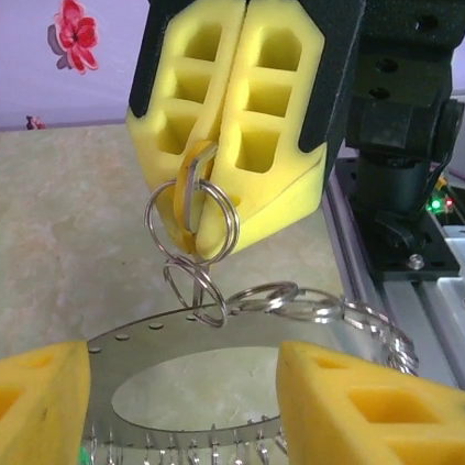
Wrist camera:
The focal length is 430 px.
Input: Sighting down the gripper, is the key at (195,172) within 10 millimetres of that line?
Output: no
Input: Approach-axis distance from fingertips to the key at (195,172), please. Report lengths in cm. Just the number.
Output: 2.5
